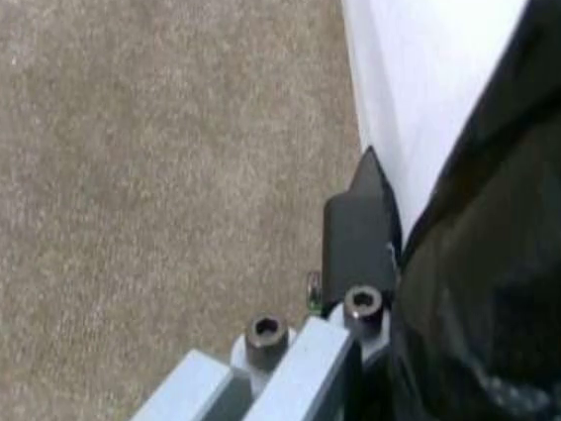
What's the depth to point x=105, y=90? 0.353 m
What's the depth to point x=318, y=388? 0.077 m
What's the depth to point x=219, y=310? 0.368 m
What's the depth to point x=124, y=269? 0.345 m
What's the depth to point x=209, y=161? 0.379 m
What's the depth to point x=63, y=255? 0.330 m
